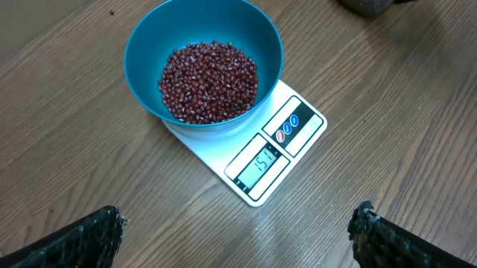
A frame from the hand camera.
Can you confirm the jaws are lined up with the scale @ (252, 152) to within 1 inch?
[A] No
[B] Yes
[A] No
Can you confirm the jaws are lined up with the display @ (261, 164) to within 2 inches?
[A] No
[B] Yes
[A] No
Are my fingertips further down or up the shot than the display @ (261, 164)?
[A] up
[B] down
[B] down
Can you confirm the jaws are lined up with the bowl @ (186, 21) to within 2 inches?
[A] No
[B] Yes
[A] No
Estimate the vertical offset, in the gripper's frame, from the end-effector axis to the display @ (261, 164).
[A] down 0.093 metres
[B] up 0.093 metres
[A] down 0.093 metres
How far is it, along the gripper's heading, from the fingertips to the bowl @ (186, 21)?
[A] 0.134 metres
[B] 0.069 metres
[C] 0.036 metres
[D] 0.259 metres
[D] 0.259 metres
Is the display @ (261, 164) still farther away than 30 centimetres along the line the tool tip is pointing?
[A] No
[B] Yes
[A] No
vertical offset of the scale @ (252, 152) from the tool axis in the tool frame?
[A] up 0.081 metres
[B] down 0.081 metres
[B] down 0.081 metres
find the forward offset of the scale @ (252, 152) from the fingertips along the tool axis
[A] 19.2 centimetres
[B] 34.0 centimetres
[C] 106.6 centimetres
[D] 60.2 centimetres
[A] 19.2 centimetres
